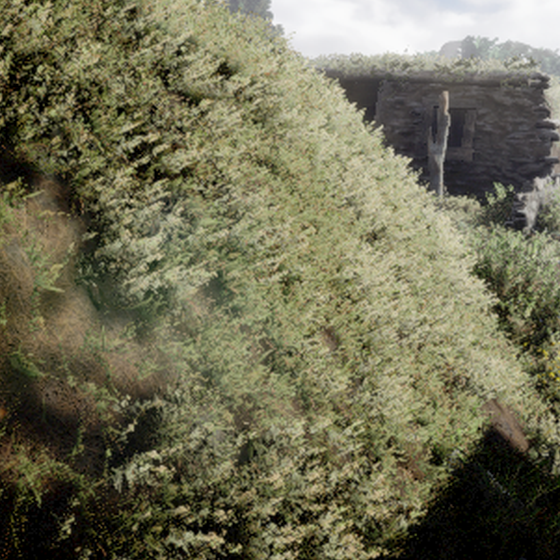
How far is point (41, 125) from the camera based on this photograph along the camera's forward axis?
1741 millimetres

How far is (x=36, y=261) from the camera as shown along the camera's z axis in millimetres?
1723

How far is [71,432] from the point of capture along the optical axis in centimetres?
166

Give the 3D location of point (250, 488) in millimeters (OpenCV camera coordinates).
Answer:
(-91, 586, 1881)

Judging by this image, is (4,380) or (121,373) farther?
(121,373)

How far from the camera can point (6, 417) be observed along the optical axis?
1567 mm

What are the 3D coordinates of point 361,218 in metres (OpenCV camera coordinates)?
(0.52, -0.42, 3.85)

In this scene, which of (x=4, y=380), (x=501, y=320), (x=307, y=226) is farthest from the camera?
(x=501, y=320)

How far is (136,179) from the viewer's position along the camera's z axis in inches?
85.3

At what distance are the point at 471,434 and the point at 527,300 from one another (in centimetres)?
248

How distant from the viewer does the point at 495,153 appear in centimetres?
1247

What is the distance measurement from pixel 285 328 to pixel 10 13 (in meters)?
1.54

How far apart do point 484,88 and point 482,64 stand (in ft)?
1.74

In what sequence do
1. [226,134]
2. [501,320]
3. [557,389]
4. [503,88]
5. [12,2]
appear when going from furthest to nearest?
1. [503,88]
2. [501,320]
3. [557,389]
4. [226,134]
5. [12,2]

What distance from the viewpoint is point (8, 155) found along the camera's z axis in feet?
5.73

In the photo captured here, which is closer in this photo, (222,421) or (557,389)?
(222,421)

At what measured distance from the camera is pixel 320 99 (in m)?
3.83

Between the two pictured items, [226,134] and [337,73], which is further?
[337,73]

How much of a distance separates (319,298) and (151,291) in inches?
35.9

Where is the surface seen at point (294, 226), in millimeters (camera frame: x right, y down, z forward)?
(71, -285, 2970)

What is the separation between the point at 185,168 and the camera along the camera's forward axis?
2.48m

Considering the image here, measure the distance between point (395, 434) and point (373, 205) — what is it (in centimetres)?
181

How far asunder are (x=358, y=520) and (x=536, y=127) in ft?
38.1
